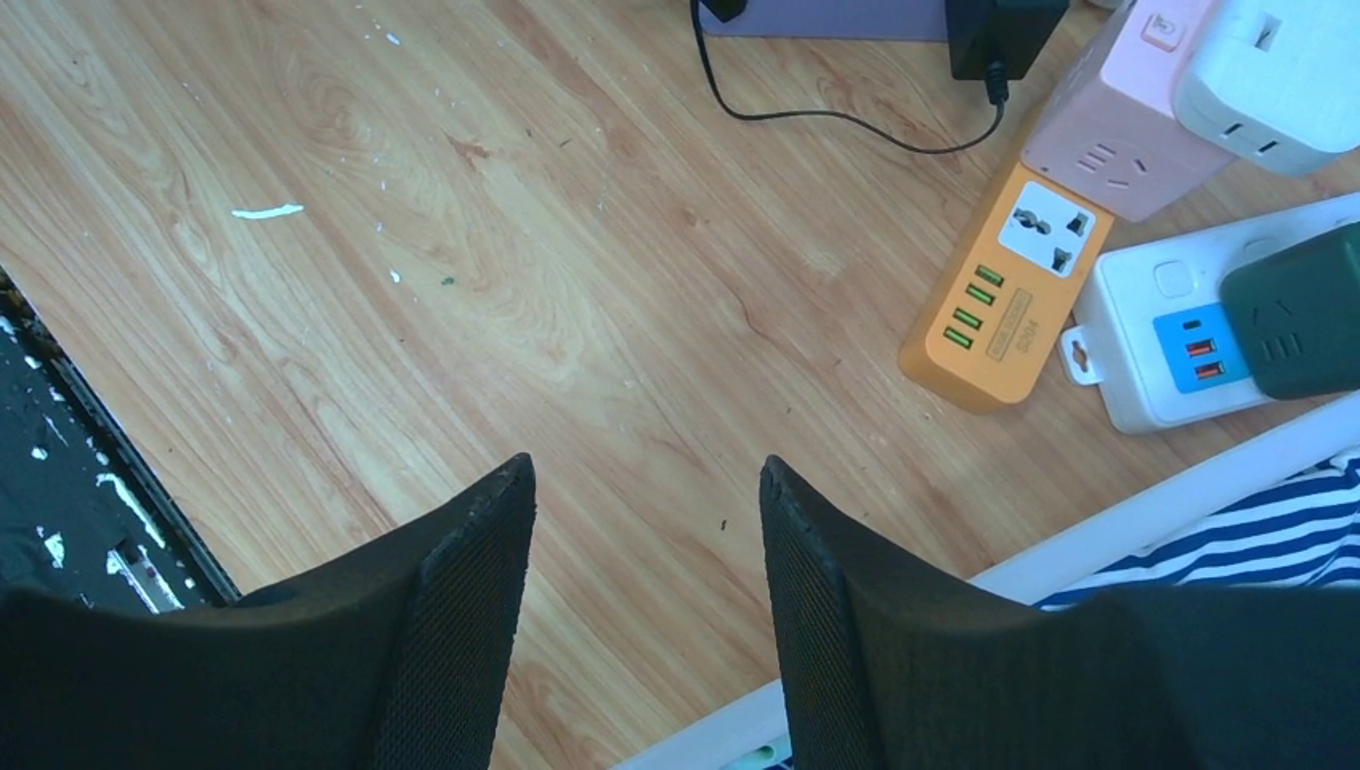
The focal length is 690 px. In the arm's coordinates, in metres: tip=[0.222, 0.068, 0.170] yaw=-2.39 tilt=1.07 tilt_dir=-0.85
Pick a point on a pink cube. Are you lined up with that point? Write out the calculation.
Pink cube: pixel (1109, 135)
Where the gripper would land if lowered vertically: (644, 497)
Offset right in the picture ≈ 0.175 m
Offset up in the picture ≈ 0.133 m
Picture right, in the arm's axes = (cos(yaw), sin(yaw)) = (cos(-2.39), sin(-2.39)) = (-0.731, -0.683)
Picture up, in the arm's axes = (-sin(yaw), cos(yaw)) = (0.683, -0.731)
Move = offset right × picture right + offset up × picture up = 0.175 × (-0.731, -0.683) + 0.133 × (0.683, -0.731) = (-0.037, -0.217) m
New position = tip + move = (0.222, 0.068) + (-0.037, -0.217) = (0.185, -0.149) m
Length of the move = √((-0.037)² + (-0.217)²) = 0.220 m
Lined up (within 0.02 m)? 0.220 ≥ 0.02, so no
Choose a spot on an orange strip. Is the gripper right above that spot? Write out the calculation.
Orange strip: pixel (1001, 289)
Where the gripper would land if lowered vertically: (644, 497)
Offset right in the picture ≈ 0.150 m
Offset up in the picture ≈ 0.086 m
Picture right, in the arm's axes = (cos(yaw), sin(yaw)) = (cos(-2.39), sin(-2.39)) = (-0.731, -0.683)
Picture up, in the arm's axes = (-sin(yaw), cos(yaw)) = (0.683, -0.731)
Move = offset right × picture right + offset up × picture up = 0.150 × (-0.731, -0.683) + 0.086 × (0.683, -0.731) = (-0.051, -0.165) m
New position = tip + move = (0.222, 0.068) + (-0.051, -0.165) = (0.171, -0.097) m
Length of the move = √((-0.051)² + (-0.165)²) = 0.173 m
Lined up (within 0.02 m)? 0.173 ≥ 0.02, so no
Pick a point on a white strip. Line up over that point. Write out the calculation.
White strip: pixel (1155, 344)
Where the gripper would land if lowered vertically: (644, 497)
Offset right in the picture ≈ 0.214 m
Offset up in the picture ≈ 0.063 m
Picture right, in the arm's axes = (cos(yaw), sin(yaw)) = (cos(-2.39), sin(-2.39)) = (-0.731, -0.683)
Picture up, in the arm's axes = (-sin(yaw), cos(yaw)) = (0.683, -0.731)
Move = offset right × picture right + offset up × picture up = 0.214 × (-0.731, -0.683) + 0.063 × (0.683, -0.731) = (-0.113, -0.192) m
New position = tip + move = (0.222, 0.068) + (-0.113, -0.192) = (0.109, -0.124) m
Length of the move = √((-0.113)² + (-0.192)²) = 0.223 m
Lined up before moving (within 0.02 m)? 0.223 ≥ 0.02, so no
